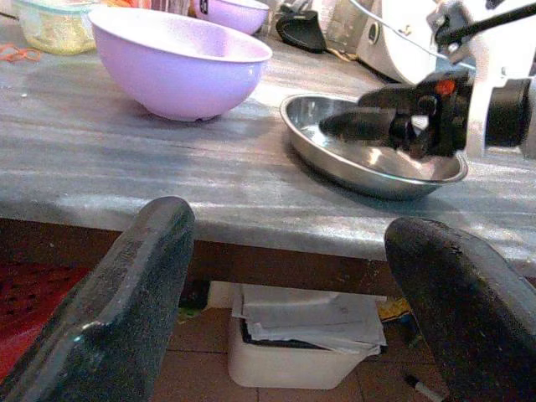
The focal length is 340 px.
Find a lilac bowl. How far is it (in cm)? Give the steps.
Location: (176, 64)
Endpoints: (96, 47), (254, 87)
Size in pixels = √((254 − 96)² + (87 − 47)²) = 163 px
True size ≈ 12.1 cm
Depth = focal length × true size ÷ size in pixels = 340 × 12.1 ÷ 163 = 25.2 cm
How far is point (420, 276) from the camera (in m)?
0.086
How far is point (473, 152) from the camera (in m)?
0.226
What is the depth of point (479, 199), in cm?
29.8
